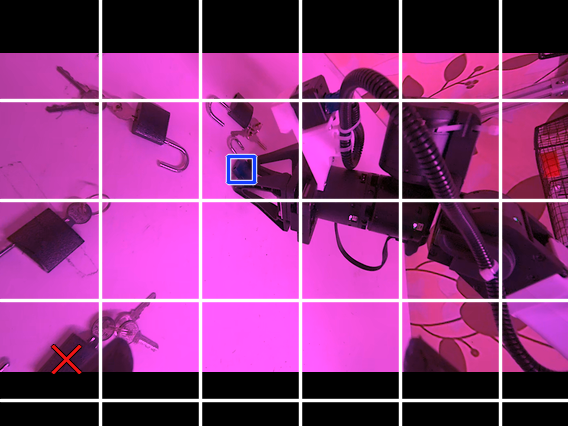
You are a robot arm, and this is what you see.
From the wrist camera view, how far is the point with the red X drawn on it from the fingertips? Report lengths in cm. 16.9 cm
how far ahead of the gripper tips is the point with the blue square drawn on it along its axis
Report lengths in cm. 25.0 cm
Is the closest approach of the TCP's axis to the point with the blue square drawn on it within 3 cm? no
